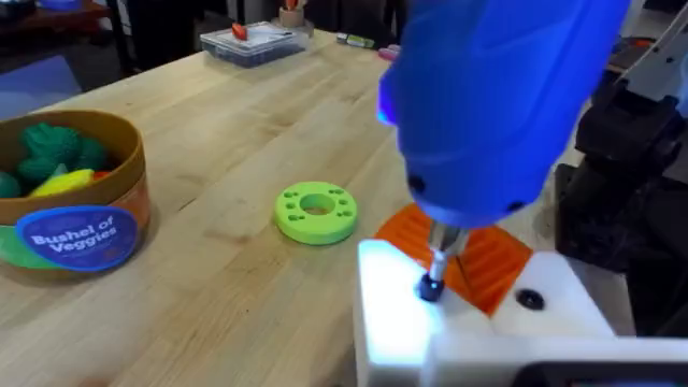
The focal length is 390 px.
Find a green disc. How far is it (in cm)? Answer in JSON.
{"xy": [316, 214], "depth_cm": 43.0}
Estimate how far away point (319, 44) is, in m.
0.93
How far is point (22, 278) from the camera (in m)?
0.33
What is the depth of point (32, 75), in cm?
135.4
